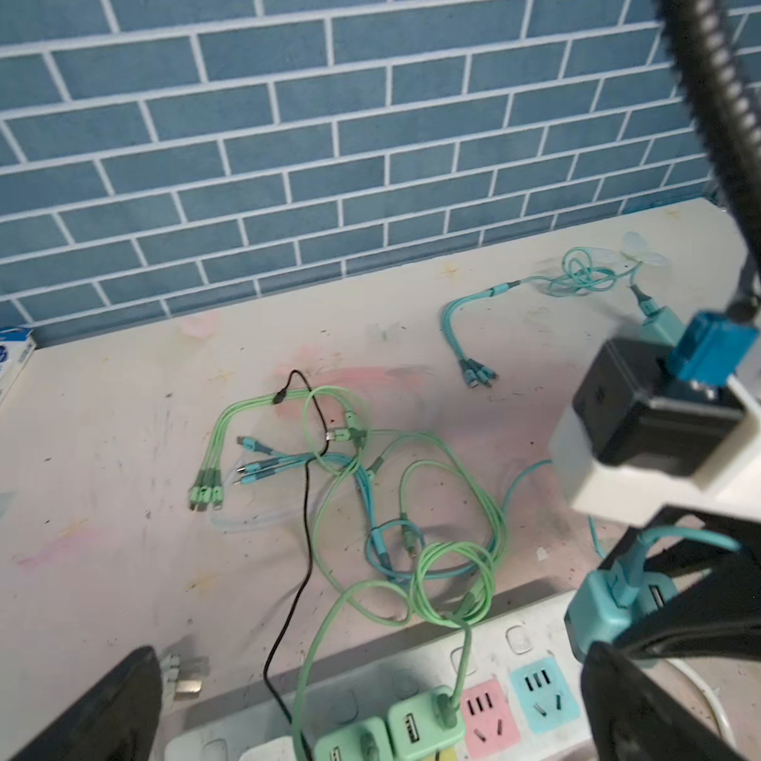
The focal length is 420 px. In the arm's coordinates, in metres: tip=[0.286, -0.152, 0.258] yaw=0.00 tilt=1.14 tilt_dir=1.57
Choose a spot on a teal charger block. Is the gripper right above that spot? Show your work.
Teal charger block: at (364, 730)
Where the gripper would land: (363, 733)
Offset right in the image: about 0.001 m
Offset up in the image: about 0.002 m
Image right, in the arm's axes = (cos(yaw), sin(yaw)) = (cos(0.00), sin(0.00)) = (1.000, 0.000)
Image up, in the arm's axes = (-sin(yaw), cos(yaw)) = (0.000, 1.000)
Move = offset right * image right + offset up * image up = 0.001 * (1.000, 0.000) + 0.002 * (0.000, 1.000) = (0.001, 0.002) m
New position = tip + move = (0.286, -0.152) + (0.001, 0.002) = (0.287, -0.150) m
Length of the move = sqrt(0.001^2 + 0.002^2) = 0.002 m
Lined up (within 0.02 m)? 0.002 < 0.02, so yes
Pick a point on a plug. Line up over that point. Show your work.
Plug: at (423, 720)
Where the gripper would land: (363, 733)
Offset right in the image: about 0.034 m
Offset up in the image: about 0.006 m
Image right, in the arm's axes = (cos(yaw), sin(yaw)) = (cos(0.00), sin(0.00)) = (1.000, 0.000)
Image up, in the arm's axes = (-sin(yaw), cos(yaw)) = (0.000, 1.000)
Move = offset right * image right + offset up * image up = 0.034 * (1.000, 0.000) + 0.006 * (0.000, 1.000) = (0.034, 0.006) m
New position = tip + move = (0.286, -0.152) + (0.034, 0.006) = (0.320, -0.146) m
Length of the move = sqrt(0.034^2 + 0.006^2) = 0.035 m
Lined up before moving (within 0.02 m)? 0.035 >= 0.02, so no
